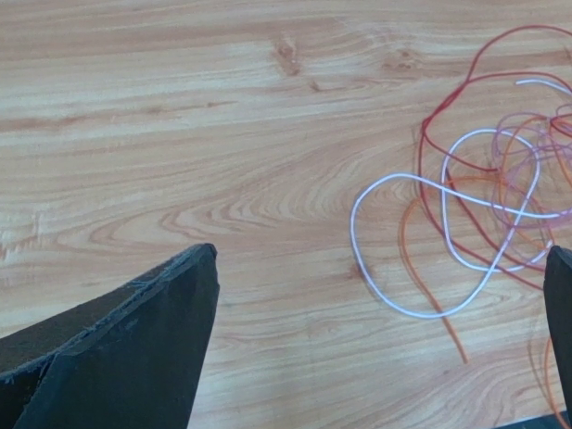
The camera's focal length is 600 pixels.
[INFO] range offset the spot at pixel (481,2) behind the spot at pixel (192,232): 7.0 cm.
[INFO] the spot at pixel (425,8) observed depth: 47.5 cm.
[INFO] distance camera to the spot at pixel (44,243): 40.4 cm.
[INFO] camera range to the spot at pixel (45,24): 45.2 cm.
